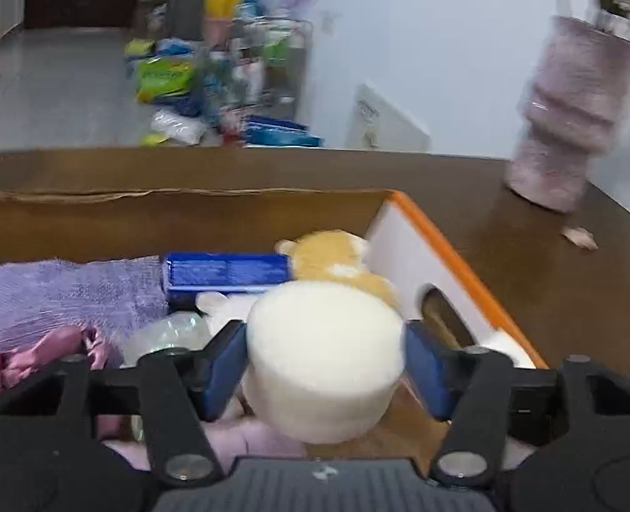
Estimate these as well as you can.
Work out which of the point at x=30, y=89 and the point at x=313, y=290 is closer to the camera.

the point at x=313, y=290

Estimate depth: the point at x=629, y=331.

37.3 centimetres

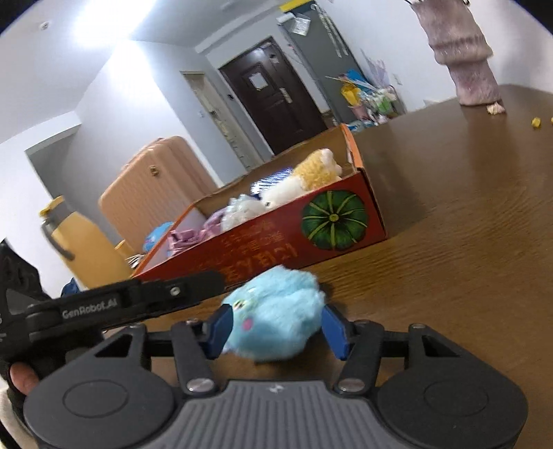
Work out which of the point at x=246, y=74 and the point at x=200, y=246 is closer to the camera.

the point at x=200, y=246

Estimate depth: the point at x=355, y=183.

19.1 centimetres

